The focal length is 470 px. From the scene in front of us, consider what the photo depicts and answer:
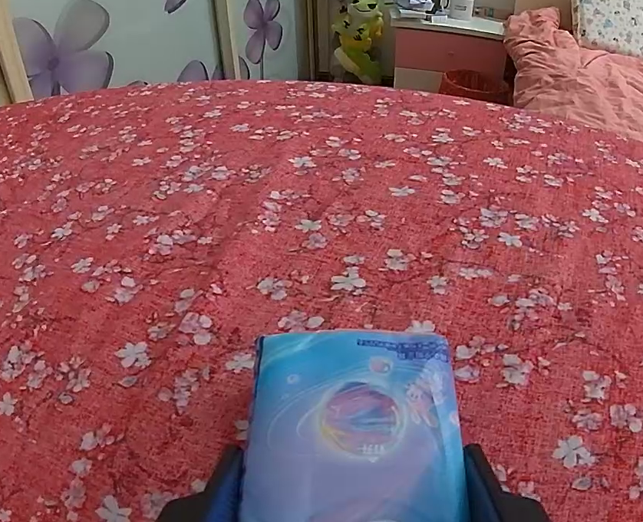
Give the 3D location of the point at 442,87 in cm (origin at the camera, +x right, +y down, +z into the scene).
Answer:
(41.8, -64.5, 159.5)

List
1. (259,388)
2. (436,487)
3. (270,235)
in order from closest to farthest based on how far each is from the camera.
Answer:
1. (436,487)
2. (259,388)
3. (270,235)

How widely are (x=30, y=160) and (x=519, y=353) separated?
320 millimetres

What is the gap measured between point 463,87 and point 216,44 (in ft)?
2.829

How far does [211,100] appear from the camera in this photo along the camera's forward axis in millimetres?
310

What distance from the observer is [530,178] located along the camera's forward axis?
221 millimetres

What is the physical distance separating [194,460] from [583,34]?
180.1cm

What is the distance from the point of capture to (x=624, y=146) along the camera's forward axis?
26.1cm

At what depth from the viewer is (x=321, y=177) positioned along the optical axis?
223mm

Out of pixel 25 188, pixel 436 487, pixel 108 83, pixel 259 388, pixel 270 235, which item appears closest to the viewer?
pixel 436 487

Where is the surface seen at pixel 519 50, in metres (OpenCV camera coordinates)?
(0.587, -0.684, 1.280)

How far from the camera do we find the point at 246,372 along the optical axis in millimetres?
145

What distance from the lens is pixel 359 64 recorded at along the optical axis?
183.8 centimetres

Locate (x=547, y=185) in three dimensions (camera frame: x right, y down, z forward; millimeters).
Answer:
(112, -42, 218)

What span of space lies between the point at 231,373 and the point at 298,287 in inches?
1.61

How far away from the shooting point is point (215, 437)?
0.128m

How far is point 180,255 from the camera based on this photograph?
0.187 metres

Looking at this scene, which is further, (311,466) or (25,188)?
(25,188)

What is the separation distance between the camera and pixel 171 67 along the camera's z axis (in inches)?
42.64

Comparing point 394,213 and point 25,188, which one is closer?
point 394,213

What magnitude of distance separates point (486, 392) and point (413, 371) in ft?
0.106

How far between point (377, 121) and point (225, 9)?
1.185 meters

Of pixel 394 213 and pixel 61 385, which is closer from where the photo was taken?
pixel 61 385
